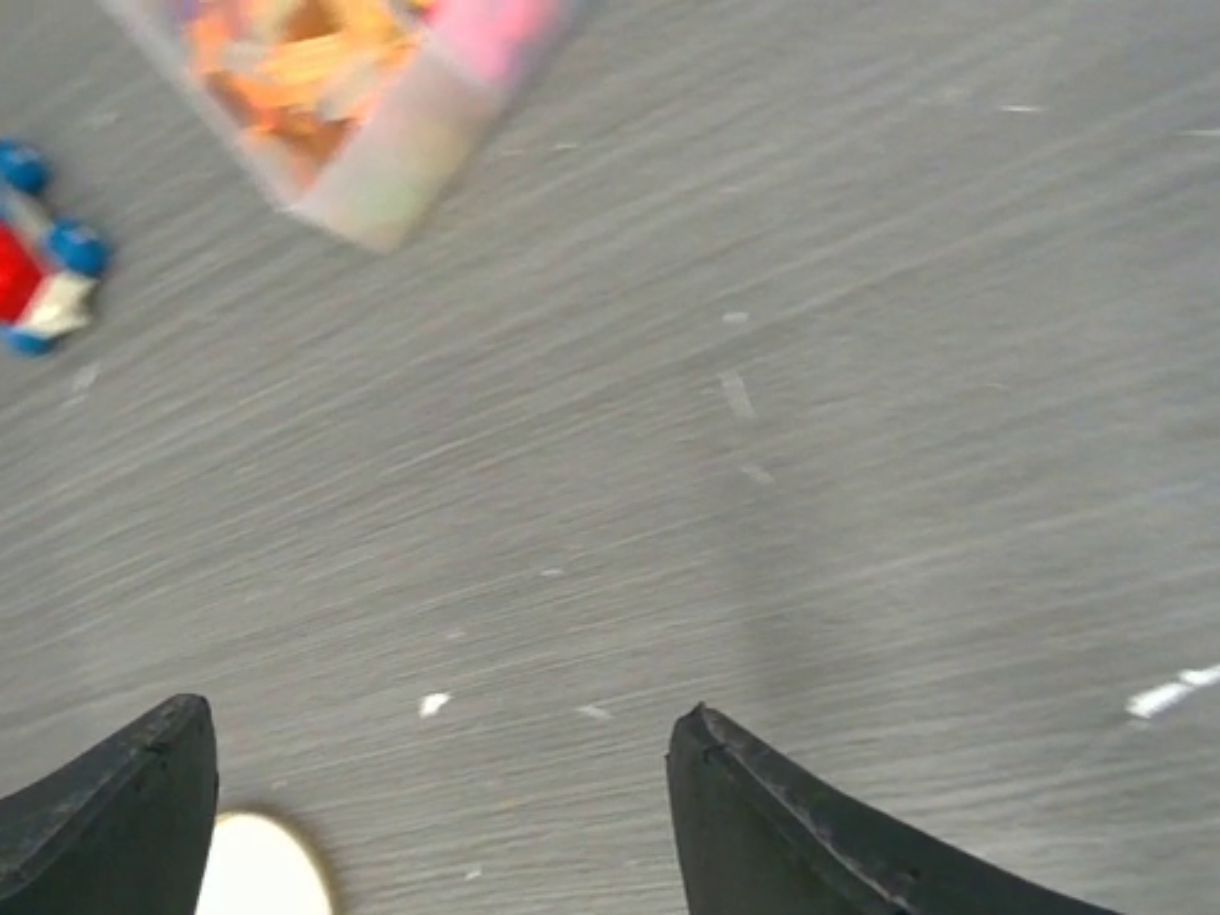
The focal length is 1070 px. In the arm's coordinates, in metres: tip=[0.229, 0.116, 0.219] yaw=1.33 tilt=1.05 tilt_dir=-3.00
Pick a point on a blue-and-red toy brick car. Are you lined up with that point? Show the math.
Blue-and-red toy brick car: pixel (20, 252)
Going straight down, the gripper lands at: (813, 699)
Error right in the image ≈ -0.319 m
Error up in the image ≈ 0.189 m
Image right, in the arm's axes = (cos(yaw), sin(yaw)) = (cos(1.33), sin(1.33)) = (0.238, 0.971)
Image up, in the arm's axes = (-sin(yaw), cos(yaw)) = (-0.971, 0.238)
Move = error right × image right + error up × image up = -0.319 × (0.238, 0.971) + 0.189 × (-0.971, 0.238) = (-0.259, -0.265) m
New position = tip + move = (0.229, 0.116) + (-0.259, -0.265) = (-0.030, -0.149) m
Length of the move = √((-0.259)² + (-0.265)²) = 0.371 m
Lined up (within 0.02 m)? 0.371 ≥ 0.02, so no
